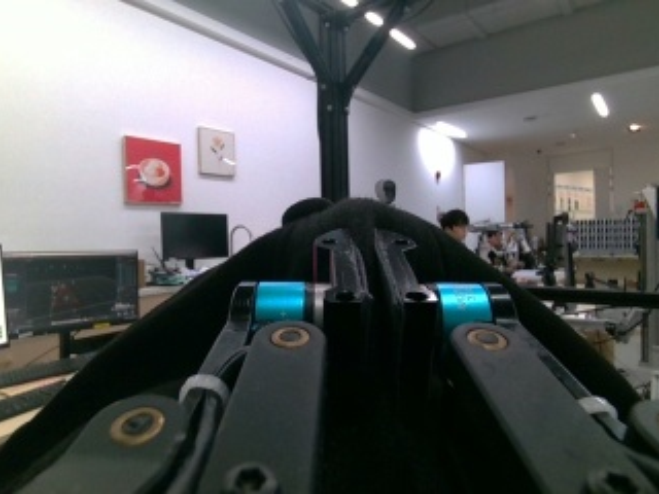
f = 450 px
Q1. Work out how far the spot at pixel 598,38 is from the camera's viewpoint. (Unit: meters) Tell me briefly.
A1. 5.07 m or so.

Q2. Compute the depth of the spot at pixel 501,138 in camera coordinates. (Unit: meters) Tell me briefly.
A2. Maybe 6.68 m.

Q3. Does the spot at pixel 635,175 appear deeper in the image than the spot at pixel 99,103? Yes or no?
A3. yes

Q4. Tell me the distance from the viewpoint to the spot at pixel 449,87. (Unit: meters) Tell me briefly.
A4. Estimated at 6.01 m.

Q5. Are the camera and the spot at pixel 194,186 less than 2 m apart? Yes or no?
A5. no

